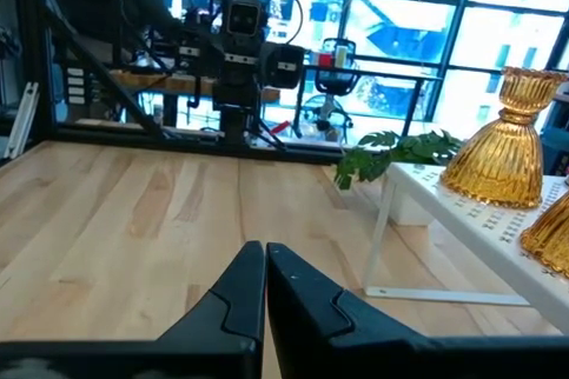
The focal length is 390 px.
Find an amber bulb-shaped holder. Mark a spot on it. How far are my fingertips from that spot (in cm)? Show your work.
Where the fingertips would meet: pixel (274, 263), depth ≈ 10.9 cm
Amber bulb-shaped holder: pixel (493, 171), depth ≈ 26.4 cm
Ahead = object depth - fingertip depth = 26.4 - 10.9 = 15.5 cm
Right of the fingertips ≈ 16.7 cm
Down from the fingertips ≈ -3.7 cm
Straight-line distance = √(ahead² + right² + down²) = √(15.5² + 16.7² + (-3.7)²) = 23.1 cm
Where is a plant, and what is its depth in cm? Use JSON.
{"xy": [430, 147], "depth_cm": 48.5}
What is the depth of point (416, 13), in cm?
330.2
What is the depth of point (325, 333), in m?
0.063
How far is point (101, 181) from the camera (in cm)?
58.9
